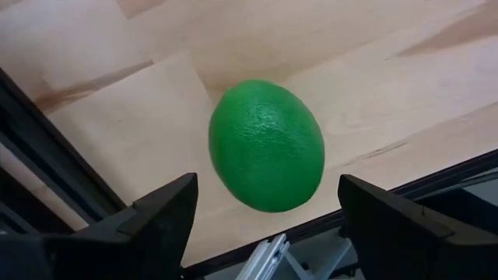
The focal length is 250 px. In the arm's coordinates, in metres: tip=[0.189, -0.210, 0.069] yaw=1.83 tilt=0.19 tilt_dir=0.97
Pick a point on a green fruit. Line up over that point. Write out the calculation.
Green fruit: pixel (266, 144)
Going straight down, the gripper lands at: (265, 157)
Gap right in the picture ≈ 0.001 m
Gap up in the picture ≈ 0.006 m
Picture right, in the arm's axes = (cos(yaw), sin(yaw)) = (cos(1.83), sin(1.83)) = (-0.256, 0.967)
Picture up, in the arm's axes = (-sin(yaw), cos(yaw)) = (-0.967, -0.256)
Move = gap right · picture right + gap up · picture up = 0.001 · (-0.256, 0.967) + 0.006 · (-0.967, -0.256) = (-0.006, -0.001) m
Target = tip + move = (0.189, -0.210) + (-0.006, -0.001) = (0.183, -0.211) m
Distance to move = √((-0.006)² + (-0.001)²) = 0.006 m
Already lined up (within 0.02 m)? 0.006 < 0.02, so yes
